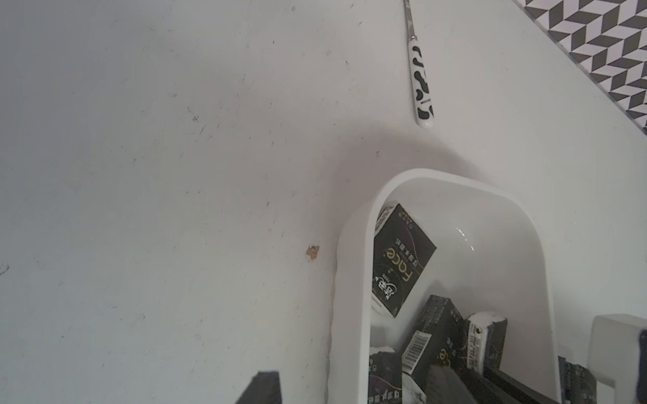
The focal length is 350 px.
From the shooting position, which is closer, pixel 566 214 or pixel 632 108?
pixel 566 214

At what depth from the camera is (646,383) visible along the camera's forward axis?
162 mm

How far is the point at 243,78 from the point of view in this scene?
25.6 centimetres

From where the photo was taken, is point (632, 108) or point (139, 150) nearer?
point (139, 150)

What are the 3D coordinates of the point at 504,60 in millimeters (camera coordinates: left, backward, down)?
(-222, -416, -163)

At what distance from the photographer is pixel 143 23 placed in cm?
22.9

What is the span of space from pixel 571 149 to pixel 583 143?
3.5 cm

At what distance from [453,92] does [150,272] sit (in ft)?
1.052

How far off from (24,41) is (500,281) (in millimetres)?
374

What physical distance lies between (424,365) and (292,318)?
10.1 centimetres

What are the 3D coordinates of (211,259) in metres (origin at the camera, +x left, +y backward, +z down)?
(0.072, -0.230, 0.034)

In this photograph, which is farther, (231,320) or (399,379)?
(399,379)

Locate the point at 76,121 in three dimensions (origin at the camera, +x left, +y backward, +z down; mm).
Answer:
(147, -206, -45)

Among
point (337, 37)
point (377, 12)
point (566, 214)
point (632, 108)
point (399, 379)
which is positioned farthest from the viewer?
point (632, 108)

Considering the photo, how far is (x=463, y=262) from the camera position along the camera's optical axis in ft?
1.071

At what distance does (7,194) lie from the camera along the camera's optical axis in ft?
0.617

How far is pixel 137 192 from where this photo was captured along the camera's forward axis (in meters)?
0.216

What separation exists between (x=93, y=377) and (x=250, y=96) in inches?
7.32

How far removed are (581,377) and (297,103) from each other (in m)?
0.361

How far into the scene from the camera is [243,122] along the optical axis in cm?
25.2

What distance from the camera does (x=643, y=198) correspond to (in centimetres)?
52.5

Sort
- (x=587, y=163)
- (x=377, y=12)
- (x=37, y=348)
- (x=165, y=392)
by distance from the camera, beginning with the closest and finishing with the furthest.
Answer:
1. (x=37, y=348)
2. (x=165, y=392)
3. (x=377, y=12)
4. (x=587, y=163)

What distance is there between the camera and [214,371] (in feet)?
0.733
